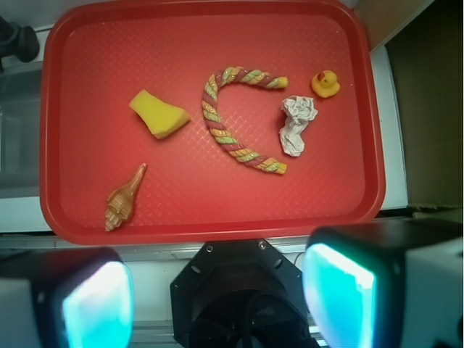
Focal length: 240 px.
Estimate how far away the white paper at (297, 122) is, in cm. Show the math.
Real span ≈ 7.0 cm
Edge pixels: (295, 157), (300, 96)
Span in the image = √((300 − 295)² + (157 − 96)²) = 61 px
Distance = focal length × real span ÷ span in the image = 240 × 7.0 ÷ 61 = 27.5 cm
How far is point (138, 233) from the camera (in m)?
0.273
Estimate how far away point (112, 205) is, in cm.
26.7
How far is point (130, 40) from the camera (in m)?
0.297
